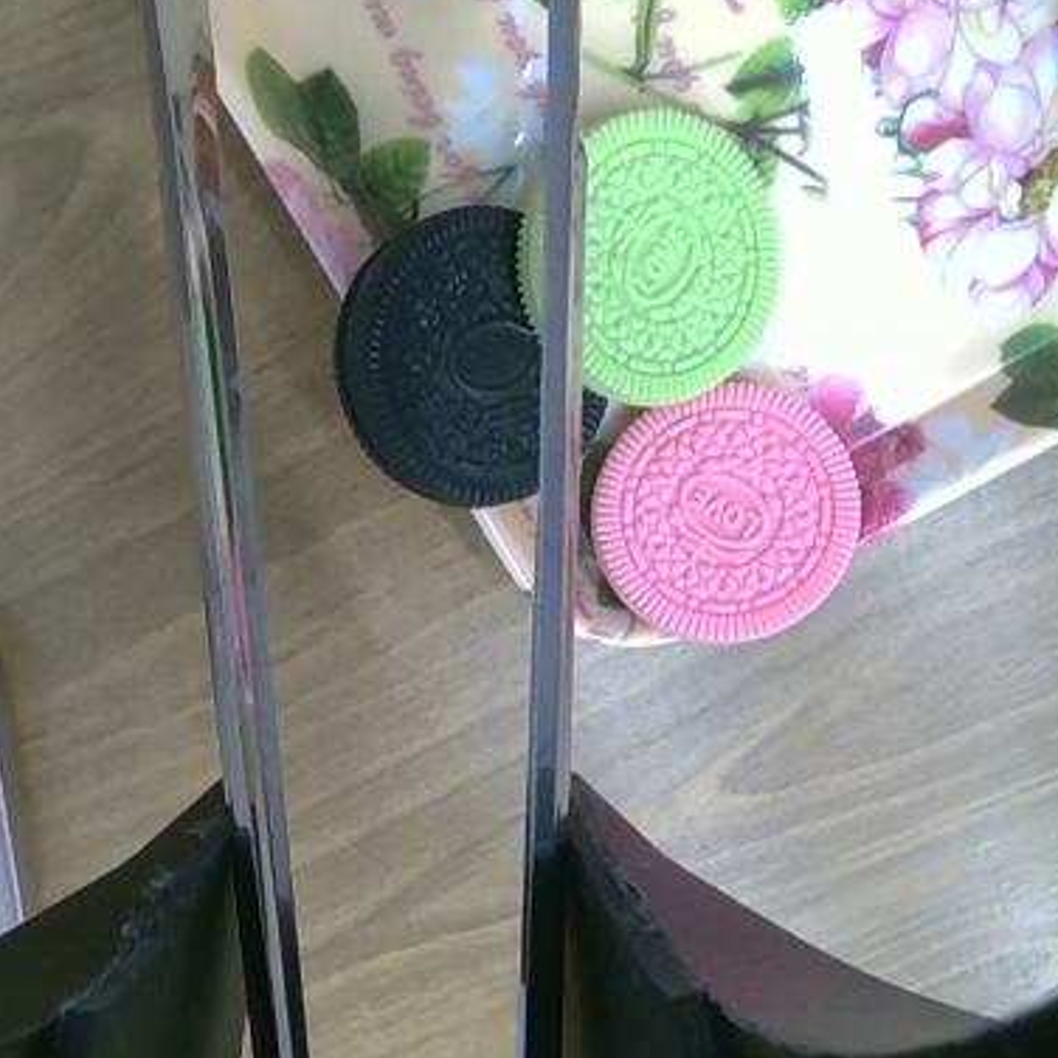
<question>How wide is the black cookie seen at 437,347 from the gripper's point of view in metres? Return JSON.</question>
<answer>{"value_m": 0.032}</answer>
<question>how far away is the floral tray from the camera in this shot
[metres] Return JSON.</question>
<answer>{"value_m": 0.188}</answer>
